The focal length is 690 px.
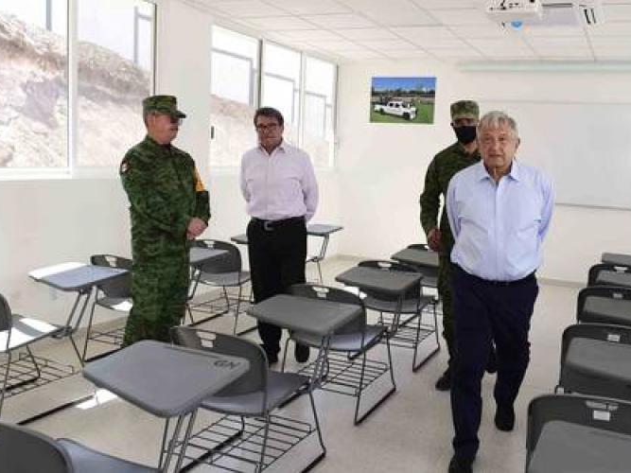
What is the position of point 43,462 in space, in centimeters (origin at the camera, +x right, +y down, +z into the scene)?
(-67, 56, 169)

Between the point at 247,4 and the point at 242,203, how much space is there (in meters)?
2.18

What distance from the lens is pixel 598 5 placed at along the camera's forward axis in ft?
16.9

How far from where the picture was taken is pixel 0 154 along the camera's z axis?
4.66m

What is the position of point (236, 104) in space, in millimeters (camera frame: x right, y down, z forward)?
(-841, -1412, 7357)

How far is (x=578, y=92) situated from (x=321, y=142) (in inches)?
130

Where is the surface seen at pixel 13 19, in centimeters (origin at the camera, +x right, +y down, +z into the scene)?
(-206, -148, 468)

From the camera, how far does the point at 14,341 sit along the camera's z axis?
11.5 feet

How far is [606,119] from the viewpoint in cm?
809

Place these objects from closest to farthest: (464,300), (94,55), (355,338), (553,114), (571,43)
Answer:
1. (464,300)
2. (355,338)
3. (94,55)
4. (571,43)
5. (553,114)

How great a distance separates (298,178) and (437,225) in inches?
37.3

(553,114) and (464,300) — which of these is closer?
(464,300)

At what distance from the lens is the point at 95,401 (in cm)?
389

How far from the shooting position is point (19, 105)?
188 inches

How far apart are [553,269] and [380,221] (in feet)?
7.59

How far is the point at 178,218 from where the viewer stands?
372 centimetres

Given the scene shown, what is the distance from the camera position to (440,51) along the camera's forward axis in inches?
312

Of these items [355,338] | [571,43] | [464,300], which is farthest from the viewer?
[571,43]

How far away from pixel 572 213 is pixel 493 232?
5911mm

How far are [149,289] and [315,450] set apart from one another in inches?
48.3

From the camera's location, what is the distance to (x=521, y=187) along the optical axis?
2.97 meters

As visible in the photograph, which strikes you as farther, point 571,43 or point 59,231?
point 571,43

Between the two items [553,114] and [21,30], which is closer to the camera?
[21,30]
